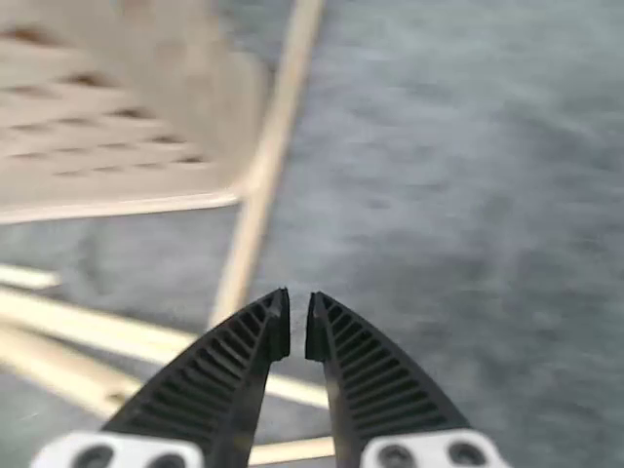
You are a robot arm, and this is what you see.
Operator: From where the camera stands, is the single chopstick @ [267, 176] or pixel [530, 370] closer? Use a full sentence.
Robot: The nearer to the camera, of the single chopstick @ [267, 176] and pixel [530, 370], is pixel [530, 370].
